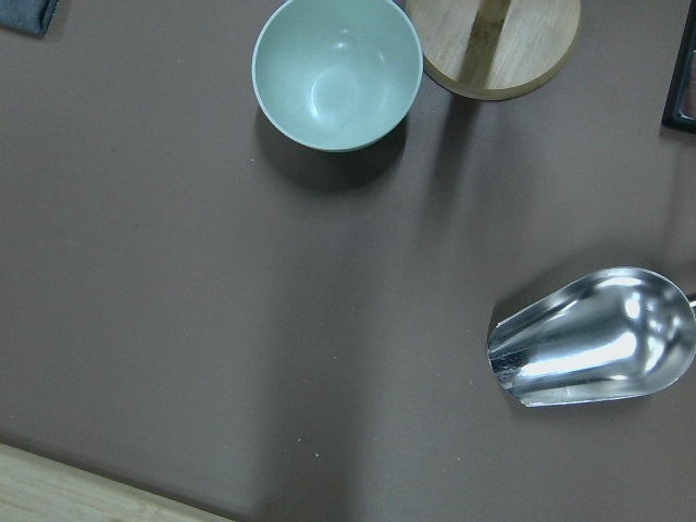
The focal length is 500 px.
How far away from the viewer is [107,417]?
0.442 m

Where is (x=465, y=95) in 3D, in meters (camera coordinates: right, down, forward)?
(0.101, -0.142, 0.435)

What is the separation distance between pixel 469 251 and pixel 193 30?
1.057 feet

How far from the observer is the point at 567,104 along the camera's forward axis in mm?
429

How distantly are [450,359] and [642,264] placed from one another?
0.175 m

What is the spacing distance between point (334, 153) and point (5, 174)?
0.309 m

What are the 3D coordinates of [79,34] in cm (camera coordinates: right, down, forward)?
(-25.4, -21.3, 47.3)

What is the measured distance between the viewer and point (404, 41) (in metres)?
0.401

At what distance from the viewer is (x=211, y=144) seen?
454 mm

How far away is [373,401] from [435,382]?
5.5cm

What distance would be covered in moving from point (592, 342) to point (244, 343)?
284 mm

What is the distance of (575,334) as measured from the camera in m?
0.393

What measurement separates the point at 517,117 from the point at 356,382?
0.265 meters

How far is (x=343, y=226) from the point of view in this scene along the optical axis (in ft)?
1.435

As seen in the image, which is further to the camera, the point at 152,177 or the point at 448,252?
the point at 152,177

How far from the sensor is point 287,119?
0.418m

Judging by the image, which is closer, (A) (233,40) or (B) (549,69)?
(B) (549,69)

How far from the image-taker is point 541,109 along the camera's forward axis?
43.1cm

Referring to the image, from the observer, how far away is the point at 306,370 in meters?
0.430

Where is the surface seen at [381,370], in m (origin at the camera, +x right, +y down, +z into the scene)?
(0.027, 0.094, 0.425)

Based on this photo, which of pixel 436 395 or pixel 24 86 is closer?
pixel 436 395

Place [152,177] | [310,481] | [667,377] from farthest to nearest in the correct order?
[152,177] → [310,481] → [667,377]

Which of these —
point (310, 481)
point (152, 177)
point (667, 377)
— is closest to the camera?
point (667, 377)
